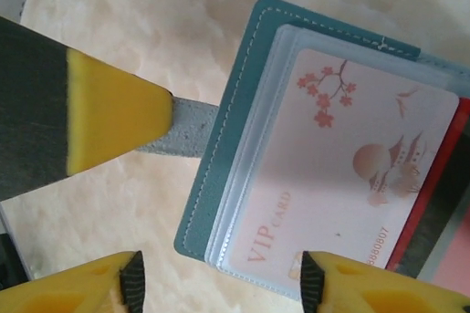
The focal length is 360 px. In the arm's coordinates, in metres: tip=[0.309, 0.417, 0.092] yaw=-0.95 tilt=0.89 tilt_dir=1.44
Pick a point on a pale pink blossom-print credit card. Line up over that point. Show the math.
Pale pink blossom-print credit card: pixel (355, 134)
Spot straight below the gripper: (303, 244)
Offset right in the image ≈ 0.020 m
Offset up in the image ≈ 0.036 m
Image right, in the arm's axes = (cos(yaw), sin(yaw)) = (cos(-0.95), sin(-0.95)) = (0.582, -0.813)
Image up, in the arm's axes = (-sin(yaw), cos(yaw)) = (0.813, 0.582)
Move = offset right * image right + offset up * image up = 0.020 * (0.582, -0.813) + 0.036 * (0.813, 0.582) = (0.041, 0.005) m
Target = tip + move = (0.309, 0.417) + (0.041, 0.005) = (0.350, 0.422) m
Length of the move = sqrt(0.041^2 + 0.005^2) = 0.041 m
Lined up to begin with (within 0.02 m)? 0.041 >= 0.02, so no
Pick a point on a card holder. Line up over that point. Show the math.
Card holder: pixel (280, 26)
Spot straight below the gripper: (303, 244)
Offset right in the image ≈ 0.003 m
Offset up in the image ≈ 0.073 m
Image right, in the arm's axes = (cos(yaw), sin(yaw)) = (cos(-0.95), sin(-0.95)) = (0.582, -0.813)
Image up, in the arm's axes = (-sin(yaw), cos(yaw)) = (0.813, 0.582)
Move = offset right * image right + offset up * image up = 0.003 * (0.582, -0.813) + 0.073 * (0.813, 0.582) = (0.061, 0.040) m
Target = tip + move = (0.309, 0.417) + (0.061, 0.040) = (0.370, 0.457) m
Length of the move = sqrt(0.061^2 + 0.040^2) = 0.073 m
Lined up to begin with (within 0.02 m)? 0.073 >= 0.02, so no
